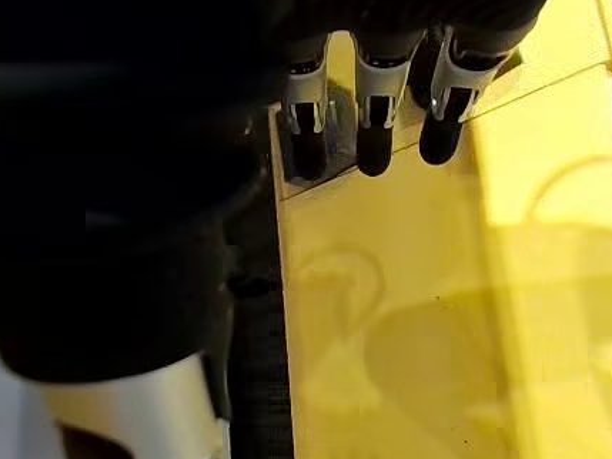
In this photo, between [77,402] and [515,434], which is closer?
[77,402]

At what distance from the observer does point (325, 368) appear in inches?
18.14

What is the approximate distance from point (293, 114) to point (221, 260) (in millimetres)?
96

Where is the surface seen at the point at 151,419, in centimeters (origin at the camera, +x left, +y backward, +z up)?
(2.2, -6.3, -2.7)

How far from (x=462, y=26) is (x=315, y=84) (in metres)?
0.07

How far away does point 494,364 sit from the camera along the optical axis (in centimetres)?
35.4

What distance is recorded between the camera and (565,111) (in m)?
0.34

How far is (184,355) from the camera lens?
62 millimetres

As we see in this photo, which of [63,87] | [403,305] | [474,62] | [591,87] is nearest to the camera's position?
[63,87]

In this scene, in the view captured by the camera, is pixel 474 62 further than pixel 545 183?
No

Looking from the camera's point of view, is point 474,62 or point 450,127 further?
point 450,127

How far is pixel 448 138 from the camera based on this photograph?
0.490ft

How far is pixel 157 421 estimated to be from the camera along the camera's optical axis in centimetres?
6.4

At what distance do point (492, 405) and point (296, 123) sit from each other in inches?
12.52

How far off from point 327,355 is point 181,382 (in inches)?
16.37

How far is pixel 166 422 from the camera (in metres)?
0.07

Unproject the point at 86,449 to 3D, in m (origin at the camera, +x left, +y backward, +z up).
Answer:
(0.032, -0.064, -0.032)

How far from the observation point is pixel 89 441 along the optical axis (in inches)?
2.50

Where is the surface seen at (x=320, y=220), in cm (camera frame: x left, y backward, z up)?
(-1.6, -48.4, 1.0)

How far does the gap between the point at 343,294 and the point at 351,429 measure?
138 millimetres

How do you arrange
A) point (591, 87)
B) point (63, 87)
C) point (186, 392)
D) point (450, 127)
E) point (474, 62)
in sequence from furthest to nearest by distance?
point (591, 87)
point (450, 127)
point (474, 62)
point (186, 392)
point (63, 87)

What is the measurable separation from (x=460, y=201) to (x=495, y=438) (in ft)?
0.68

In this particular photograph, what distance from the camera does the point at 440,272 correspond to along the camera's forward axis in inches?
15.38
